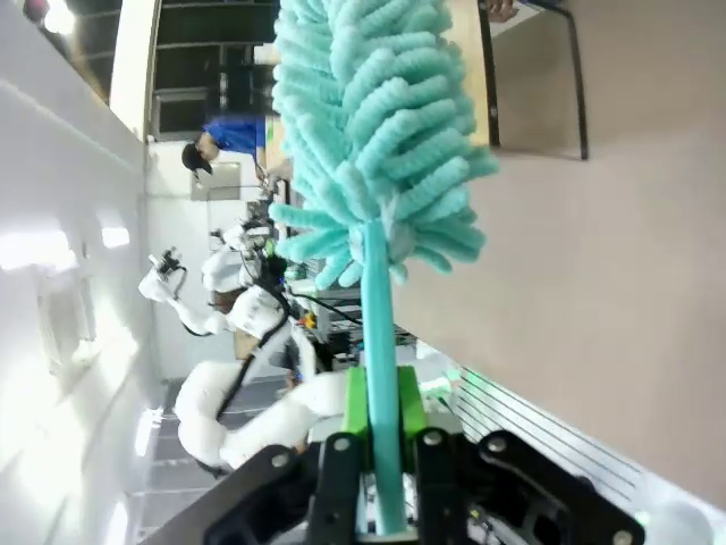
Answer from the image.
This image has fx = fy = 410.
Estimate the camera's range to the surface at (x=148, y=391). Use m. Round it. 4.8
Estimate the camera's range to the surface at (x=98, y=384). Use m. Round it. 3.0
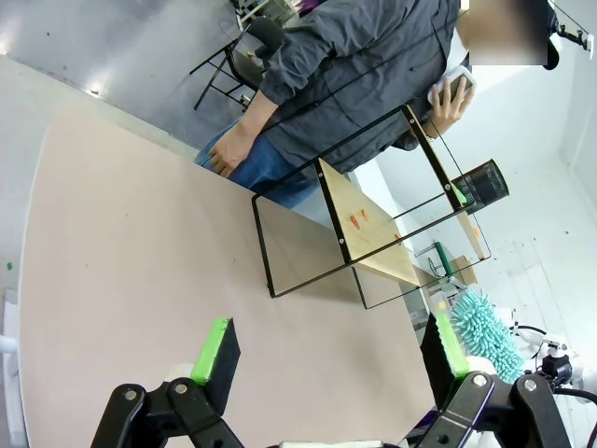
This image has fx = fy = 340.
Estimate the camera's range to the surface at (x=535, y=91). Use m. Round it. 2.0
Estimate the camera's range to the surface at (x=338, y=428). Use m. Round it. 0.5
